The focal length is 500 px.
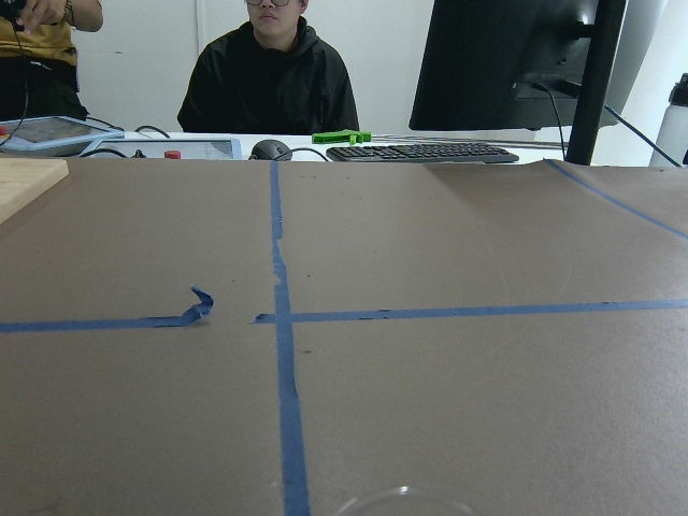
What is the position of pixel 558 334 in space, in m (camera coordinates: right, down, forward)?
(0.136, 0.050, 0.318)

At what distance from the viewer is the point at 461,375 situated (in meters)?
0.27

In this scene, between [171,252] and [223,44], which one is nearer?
[171,252]

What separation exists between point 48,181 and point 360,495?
0.47 metres

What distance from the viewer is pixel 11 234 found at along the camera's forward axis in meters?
0.41

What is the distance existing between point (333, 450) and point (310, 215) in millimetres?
302

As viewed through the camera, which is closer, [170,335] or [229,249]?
[170,335]

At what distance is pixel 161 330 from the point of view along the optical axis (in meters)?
0.30

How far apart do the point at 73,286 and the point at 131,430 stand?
15.6 centimetres

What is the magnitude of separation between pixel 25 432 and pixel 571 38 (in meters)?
0.87

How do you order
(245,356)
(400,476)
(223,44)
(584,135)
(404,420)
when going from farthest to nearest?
(223,44) > (584,135) > (245,356) > (404,420) > (400,476)

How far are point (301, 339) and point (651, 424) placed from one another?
189mm

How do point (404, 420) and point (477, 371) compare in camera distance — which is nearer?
point (404, 420)

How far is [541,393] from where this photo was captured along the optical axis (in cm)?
26.4

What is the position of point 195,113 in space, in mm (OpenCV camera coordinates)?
(-475, -452, 1572)

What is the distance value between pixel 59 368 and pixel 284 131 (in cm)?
140.6

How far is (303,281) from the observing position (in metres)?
0.36

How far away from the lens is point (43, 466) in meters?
0.20

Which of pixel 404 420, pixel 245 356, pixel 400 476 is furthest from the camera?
pixel 245 356

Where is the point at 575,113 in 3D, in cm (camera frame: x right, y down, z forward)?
(37.0, -23.0, 79.8)

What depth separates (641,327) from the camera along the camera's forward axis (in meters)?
0.33

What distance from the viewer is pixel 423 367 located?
0.916 ft

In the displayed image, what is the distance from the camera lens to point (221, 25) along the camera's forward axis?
229.7 centimetres
